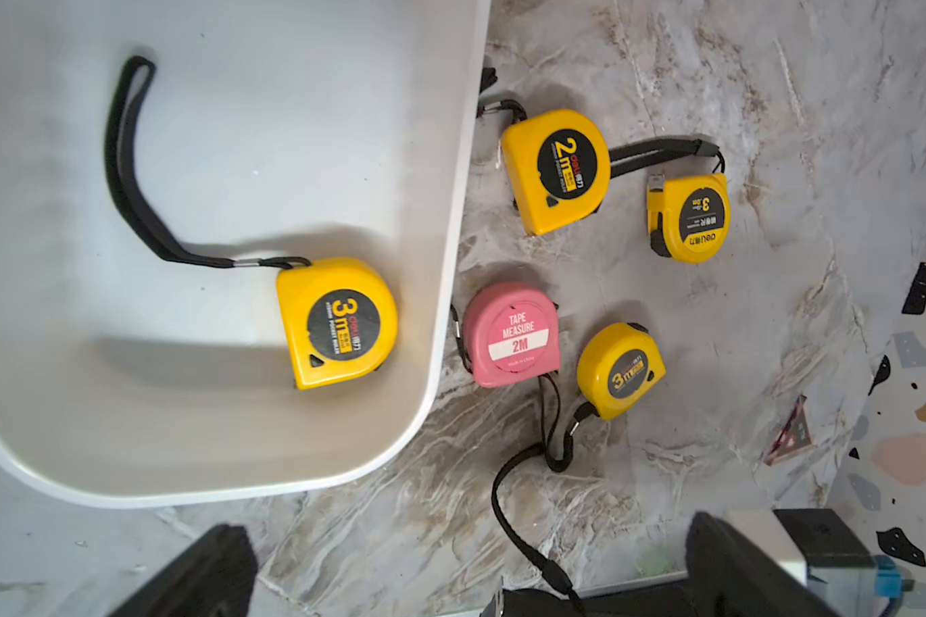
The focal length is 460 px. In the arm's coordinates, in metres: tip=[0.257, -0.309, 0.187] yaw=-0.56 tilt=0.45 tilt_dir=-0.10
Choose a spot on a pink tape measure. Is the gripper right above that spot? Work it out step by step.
Pink tape measure: at (511, 319)
Going straight down, the gripper lands at: (351, 317)
Error right in the picture: about 0.093 m
Error up in the picture: about -0.016 m
Picture right, in the arm's axes = (cos(yaw), sin(yaw)) = (cos(-0.56), sin(-0.56)) = (0.847, -0.531)
Picture up, in the arm's axes = (-sin(yaw), cos(yaw)) = (0.531, 0.847)
Move = error right * picture right + error up * picture up = 0.093 * (0.847, -0.531) + (-0.016) * (0.531, 0.847) = (0.070, -0.063) m
Target = tip + move = (0.257, -0.309) + (0.070, -0.063) = (0.327, -0.372) m
Distance to move = sqrt(0.070^2 + (-0.063)^2) = 0.094 m
Lined up (within 0.02 m)? 0.094 >= 0.02, so no
